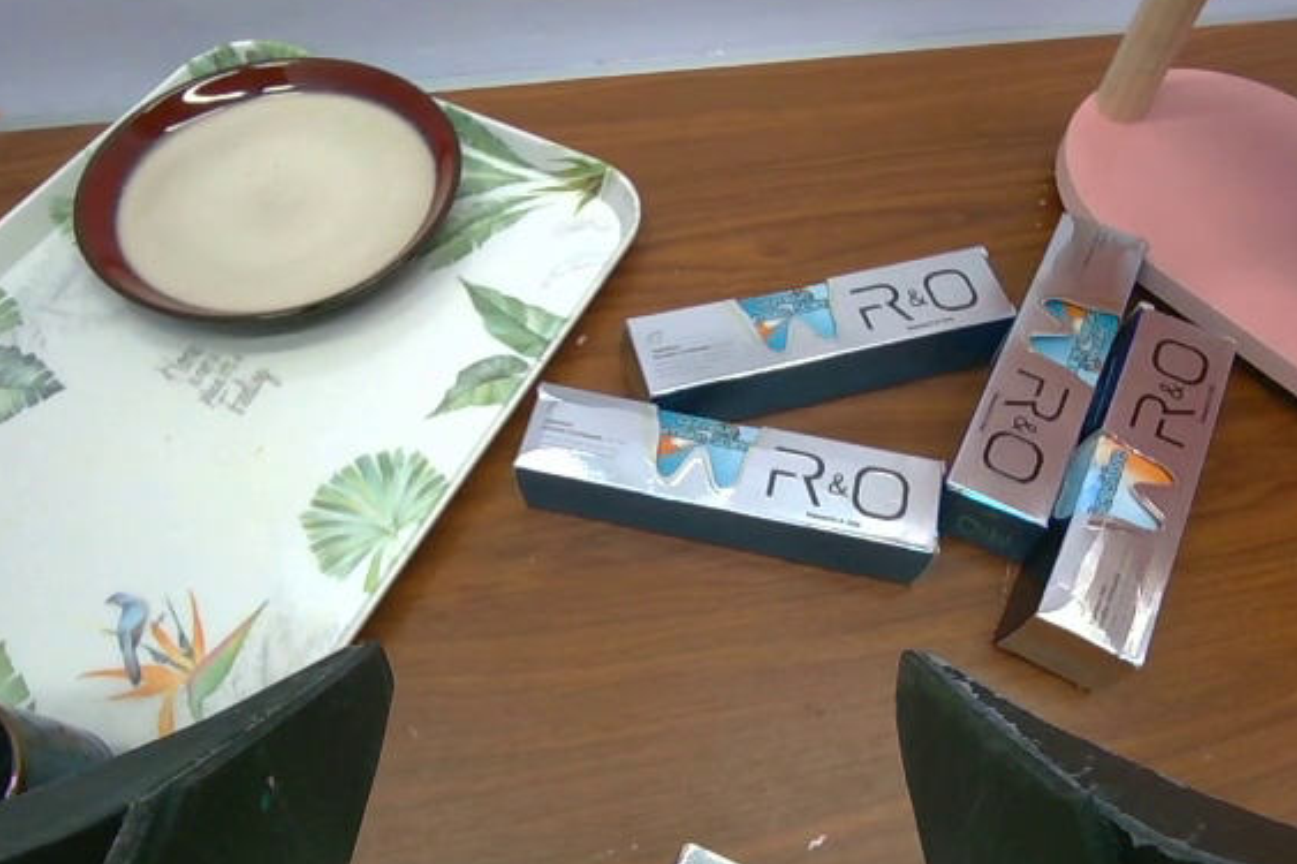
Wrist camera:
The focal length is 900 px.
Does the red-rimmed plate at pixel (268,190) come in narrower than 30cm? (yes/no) Yes
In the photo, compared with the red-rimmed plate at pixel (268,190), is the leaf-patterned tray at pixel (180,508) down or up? Down
